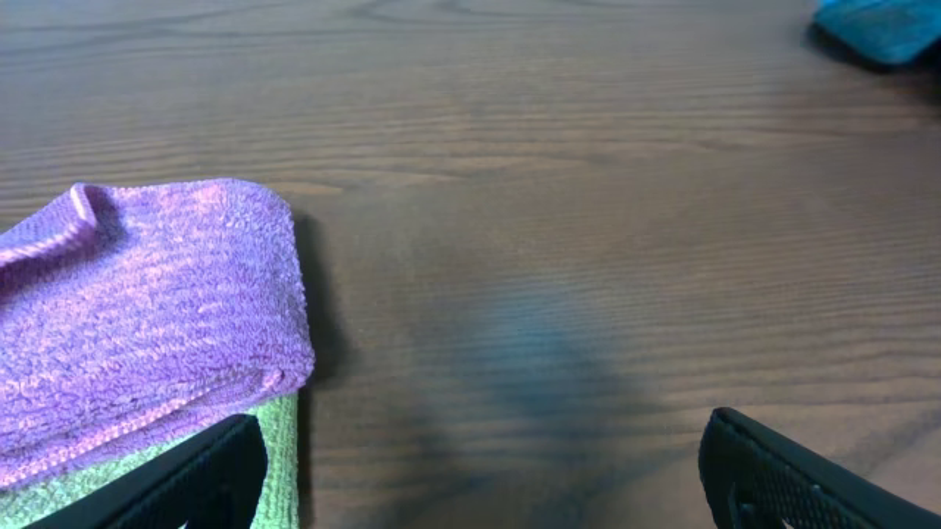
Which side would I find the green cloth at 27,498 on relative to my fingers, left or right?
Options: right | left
left
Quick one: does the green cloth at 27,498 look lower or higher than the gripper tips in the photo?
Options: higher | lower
lower
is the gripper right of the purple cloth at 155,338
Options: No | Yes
Yes
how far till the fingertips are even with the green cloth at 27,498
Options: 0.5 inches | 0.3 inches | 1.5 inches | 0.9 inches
1.5 inches
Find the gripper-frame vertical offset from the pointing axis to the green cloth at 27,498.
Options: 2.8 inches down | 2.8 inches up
2.8 inches down
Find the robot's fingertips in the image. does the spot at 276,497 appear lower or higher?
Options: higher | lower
lower
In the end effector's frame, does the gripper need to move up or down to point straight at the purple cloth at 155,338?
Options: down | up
down
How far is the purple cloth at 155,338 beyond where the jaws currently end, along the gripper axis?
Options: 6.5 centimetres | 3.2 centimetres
6.5 centimetres
